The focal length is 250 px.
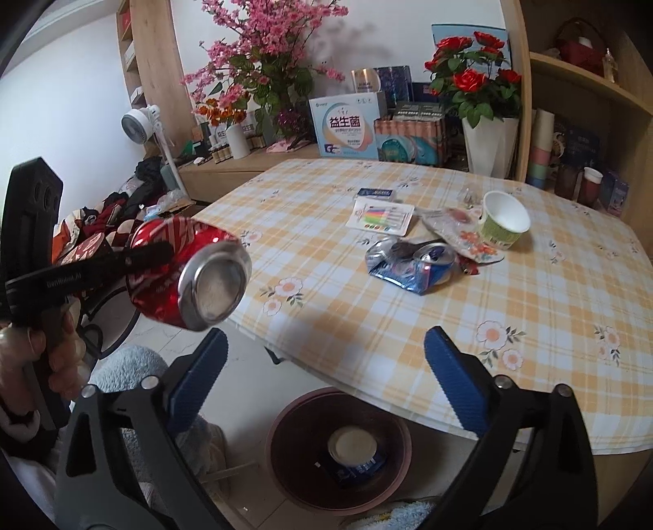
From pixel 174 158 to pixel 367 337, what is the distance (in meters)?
2.034

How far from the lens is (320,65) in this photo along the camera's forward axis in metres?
0.918

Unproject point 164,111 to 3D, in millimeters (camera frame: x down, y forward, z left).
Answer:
(-1180, 1405, 1279)

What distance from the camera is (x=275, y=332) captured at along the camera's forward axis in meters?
0.300

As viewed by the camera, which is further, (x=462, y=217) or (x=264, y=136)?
(x=264, y=136)

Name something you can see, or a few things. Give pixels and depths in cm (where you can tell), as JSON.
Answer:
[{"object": "bin", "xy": [285, 452], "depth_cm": 40.6}, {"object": "marker pack", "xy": [382, 213], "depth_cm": 41.4}, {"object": "small blue card", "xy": [374, 192], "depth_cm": 47.2}, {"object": "yogurt tub", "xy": [351, 444]}, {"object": "green paper cup", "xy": [503, 219]}, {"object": "fan", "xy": [140, 123], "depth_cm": 106.0}]

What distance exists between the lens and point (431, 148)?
59.5 cm

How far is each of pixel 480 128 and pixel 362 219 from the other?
416 mm

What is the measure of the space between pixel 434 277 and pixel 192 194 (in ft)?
5.794

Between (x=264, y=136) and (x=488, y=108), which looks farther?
(x=264, y=136)

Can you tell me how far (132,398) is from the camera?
0.053 meters

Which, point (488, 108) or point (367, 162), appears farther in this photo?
point (367, 162)

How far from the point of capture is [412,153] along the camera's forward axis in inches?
25.18

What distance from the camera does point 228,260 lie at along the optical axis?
0.150 m

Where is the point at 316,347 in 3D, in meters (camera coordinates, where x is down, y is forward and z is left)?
(0.096, 0.270, 0.012)

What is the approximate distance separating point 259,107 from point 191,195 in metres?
0.848

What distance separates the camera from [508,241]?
303 millimetres

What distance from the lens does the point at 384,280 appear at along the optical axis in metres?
0.323
